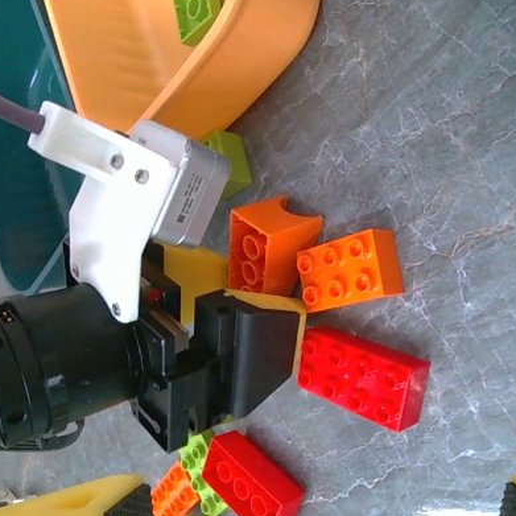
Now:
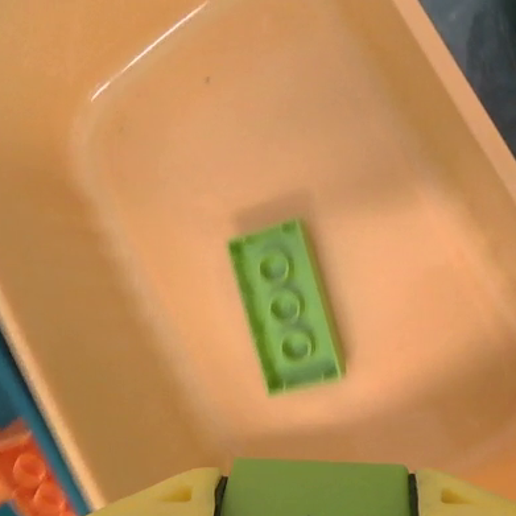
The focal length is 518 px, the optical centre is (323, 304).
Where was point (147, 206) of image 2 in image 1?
out of view
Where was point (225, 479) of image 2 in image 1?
on the gripper
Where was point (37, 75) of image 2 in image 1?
out of view
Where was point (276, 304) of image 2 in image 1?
out of view
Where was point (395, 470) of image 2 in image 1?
moved
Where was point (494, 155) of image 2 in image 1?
out of view
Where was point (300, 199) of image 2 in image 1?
out of view
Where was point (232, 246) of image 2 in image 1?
out of view
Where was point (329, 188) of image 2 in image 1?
out of view
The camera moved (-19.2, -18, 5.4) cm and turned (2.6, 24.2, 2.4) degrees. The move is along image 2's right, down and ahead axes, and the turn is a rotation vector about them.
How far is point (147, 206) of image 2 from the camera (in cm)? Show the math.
Same point in image 1: out of view, so can't triangulate
Depth ~ 22.8 cm
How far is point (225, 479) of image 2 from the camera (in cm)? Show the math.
Same point in image 1: it moves with the camera, so can't triangulate
Depth ~ 8.5 cm
